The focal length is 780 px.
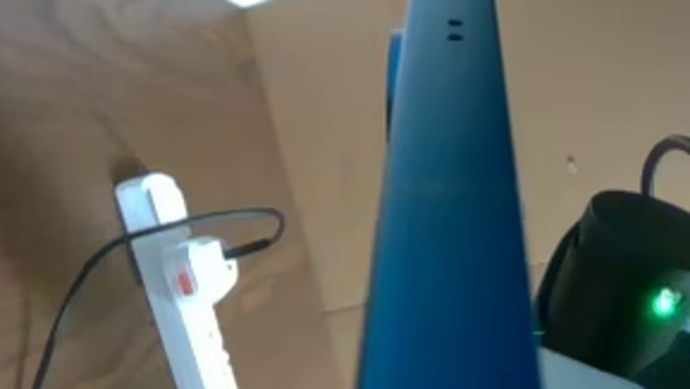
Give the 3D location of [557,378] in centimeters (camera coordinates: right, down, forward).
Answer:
(5.0, 4.3, 17.4)

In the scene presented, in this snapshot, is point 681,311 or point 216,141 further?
point 216,141

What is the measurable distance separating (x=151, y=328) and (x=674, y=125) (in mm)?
636

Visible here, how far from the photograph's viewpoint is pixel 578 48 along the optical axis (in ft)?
2.997

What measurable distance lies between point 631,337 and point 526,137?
0.727 metres

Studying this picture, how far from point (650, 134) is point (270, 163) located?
465mm

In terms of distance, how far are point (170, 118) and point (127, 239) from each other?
0.593ft

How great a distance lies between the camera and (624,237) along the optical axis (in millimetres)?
250

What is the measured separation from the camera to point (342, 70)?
3.294 ft

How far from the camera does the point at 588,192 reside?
93.2cm

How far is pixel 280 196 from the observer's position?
3.246 feet

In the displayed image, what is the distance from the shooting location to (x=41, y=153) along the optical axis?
548 mm

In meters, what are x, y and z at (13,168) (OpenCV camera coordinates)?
(-0.203, -0.014, 0.516)

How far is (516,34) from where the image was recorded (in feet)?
3.061

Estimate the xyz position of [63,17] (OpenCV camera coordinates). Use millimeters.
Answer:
(-205, -129, 624)

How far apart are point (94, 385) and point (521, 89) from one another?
616 millimetres

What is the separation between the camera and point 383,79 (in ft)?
3.271

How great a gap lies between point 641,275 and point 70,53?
1.625 feet

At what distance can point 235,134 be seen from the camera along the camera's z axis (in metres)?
0.904
